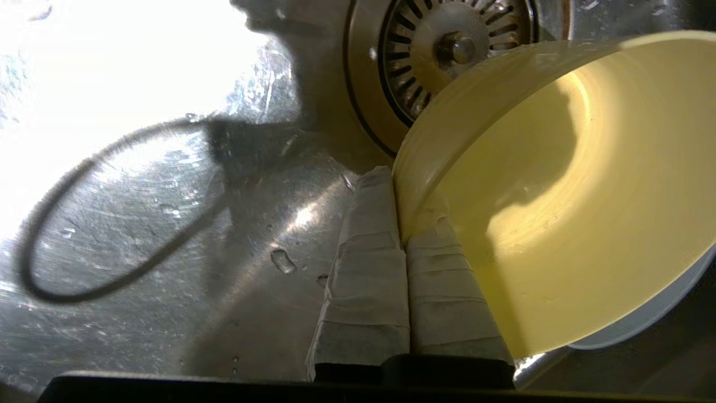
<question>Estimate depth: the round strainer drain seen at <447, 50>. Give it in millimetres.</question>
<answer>178 mm or so.</answer>
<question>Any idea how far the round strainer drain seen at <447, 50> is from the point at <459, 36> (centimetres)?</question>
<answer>1.0 cm</answer>
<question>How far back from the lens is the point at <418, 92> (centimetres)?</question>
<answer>18.4 cm or so.</answer>
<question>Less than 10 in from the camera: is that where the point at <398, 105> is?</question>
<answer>yes</answer>
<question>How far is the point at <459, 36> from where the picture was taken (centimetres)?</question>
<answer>Its depth is about 18.0 cm.</answer>
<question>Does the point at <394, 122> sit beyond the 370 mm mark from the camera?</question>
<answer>no</answer>
